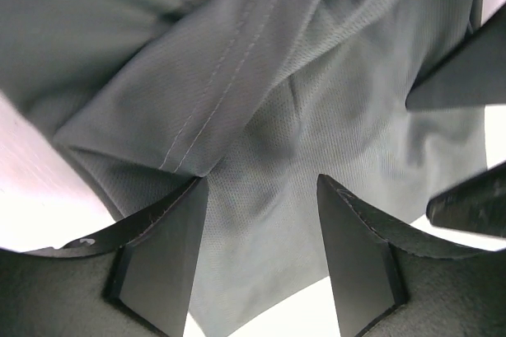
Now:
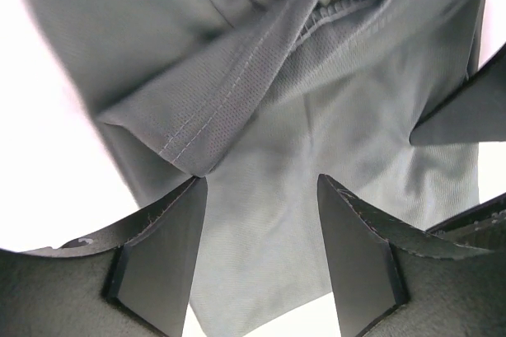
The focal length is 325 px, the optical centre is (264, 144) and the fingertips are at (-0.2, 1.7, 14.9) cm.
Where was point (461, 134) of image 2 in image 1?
[465, 94]
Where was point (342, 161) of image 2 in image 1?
[334, 138]
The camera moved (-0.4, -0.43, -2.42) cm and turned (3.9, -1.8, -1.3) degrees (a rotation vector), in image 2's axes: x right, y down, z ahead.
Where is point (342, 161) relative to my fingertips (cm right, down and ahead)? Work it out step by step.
In image 1: (334, 138)
Lens distortion: small
With the camera's turn undone = (334, 138) rotated by (-3.9, 1.8, 1.3) degrees = (345, 162)
Shift in x = 345 − 342 = 3 px, too small to triangulate
Depth ≈ 20.0 cm
Right of the camera = (x − centre x) × depth / focal length = (342 − 264) × 20.0 / 325 = 4.8 cm
Down from the camera = (y − centre y) × depth / focal length = (161 − 144) × 20.0 / 325 = 1.0 cm
From the fingertips = (right, down, depth) − fingertips = (4.8, 1.0, 20.0) − (-0.2, 1.7, 14.9) = (5.0, -0.7, 5.1) cm
Would the fingertips close on that exact spot? no
